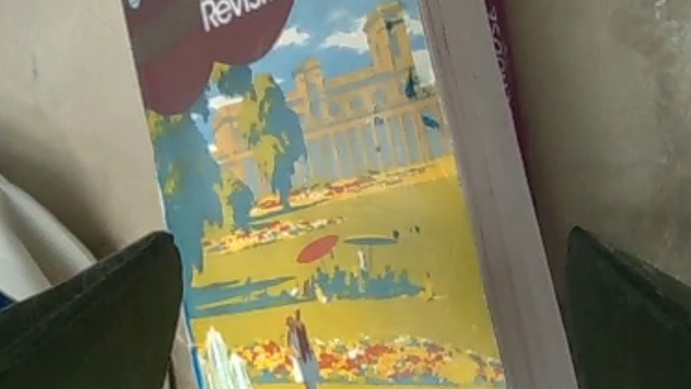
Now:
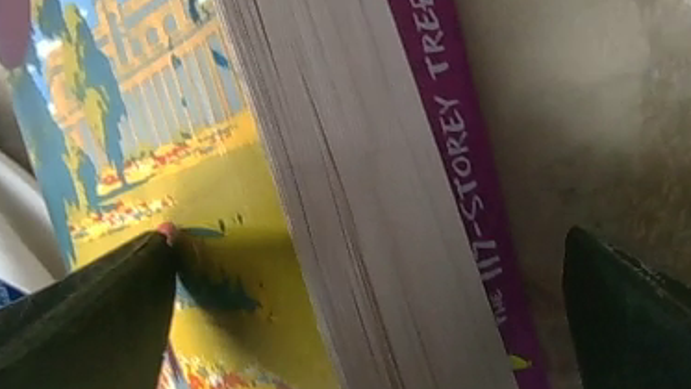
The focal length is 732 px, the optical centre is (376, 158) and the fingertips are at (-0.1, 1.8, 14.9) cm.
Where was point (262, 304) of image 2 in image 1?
[426, 289]
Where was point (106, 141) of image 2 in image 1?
[274, 175]
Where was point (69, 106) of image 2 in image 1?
[235, 147]
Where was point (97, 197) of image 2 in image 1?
[248, 218]
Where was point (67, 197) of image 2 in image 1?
[210, 218]
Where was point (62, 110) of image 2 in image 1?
[225, 149]
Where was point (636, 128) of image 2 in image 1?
[648, 195]
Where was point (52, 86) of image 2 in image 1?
[219, 131]
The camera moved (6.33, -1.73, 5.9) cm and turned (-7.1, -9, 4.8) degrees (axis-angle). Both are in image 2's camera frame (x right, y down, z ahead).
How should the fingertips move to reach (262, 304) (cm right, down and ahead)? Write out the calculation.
Same point in image 1: (426, 289)
Lens distortion: small
Corrected for the turn = (426, 289) rotated by (7.1, 9, -4.8) degrees = (549, 189)
Disparity in x = 549 - 262 = 287 px
Pixels from centre = 549 - 376 = 173 px
Depth = (focal length · move right - pixels from centre · move ahead) / disparity = (732 · 6.33 - 173 · 5.9) / 287 = (4633.56 - 1020.7) / 287 = 3612.86 / 287 = 12.6 cm
Right of the camera = (x - centre x) · depth / focal length = (262 - 376) · 12.6 / 732 = -2.0 cm
Down from the camera = (y - centre y) · depth / focal length = (304 - 158) · 12.6 / 732 = 2.5 cm
Offset = (right, down, depth) - fingertips = (-2.0, 2.5, 12.6) - (-0.1, 1.8, 14.9) = (-1.9, 0.7, -2.3) cm
Would the fingertips close on that exact spot? maybe
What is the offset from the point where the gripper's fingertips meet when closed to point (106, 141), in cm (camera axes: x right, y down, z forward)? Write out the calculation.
Same point in image 1: (274, 175)
Lens distortion: small
Corrected for the turn = (274, 175) rotated by (7.1, 9, -4.8) degrees = (387, 88)
Disparity in x = 387 - 106 = 281 px
Pixels from centre = 387 - 376 = 11 px
Depth = (focal length · move right - pixels from centre · move ahead) / disparity = (732 · 6.33 - 11 · 5.9) / 281 = (4633.56 - 64.9) / 281 = 4568.66 / 281 = 16.3 cm
Right of the camera = (x - centre x) · depth / focal length = (106 - 376) · 16.3 / 732 = -6.0 cm
Down from the camera = (y - centre y) · depth / focal length = (141 - 158) · 16.3 / 732 = -0.4 cm
Offset = (right, down, depth) - fingertips = (-6.0, -0.4, 16.3) - (-0.1, 1.8, 14.9) = (-5.9, -2.2, 1.4) cm
Would the fingertips close on that exact spot? no
